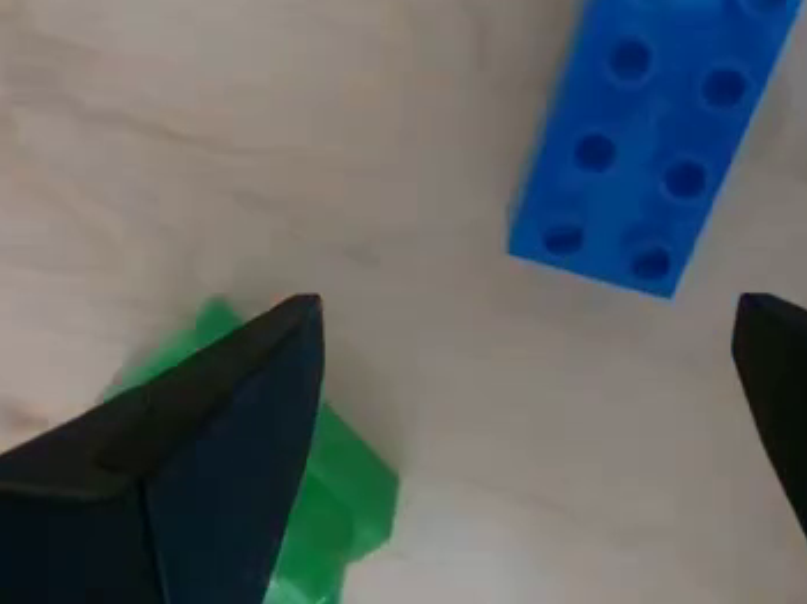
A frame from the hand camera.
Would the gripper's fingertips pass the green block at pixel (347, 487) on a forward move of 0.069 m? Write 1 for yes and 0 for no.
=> 1
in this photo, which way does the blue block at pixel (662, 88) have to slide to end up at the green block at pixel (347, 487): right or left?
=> left
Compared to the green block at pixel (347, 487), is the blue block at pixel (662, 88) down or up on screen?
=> up
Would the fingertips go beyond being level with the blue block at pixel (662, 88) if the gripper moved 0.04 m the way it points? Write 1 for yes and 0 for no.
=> 1
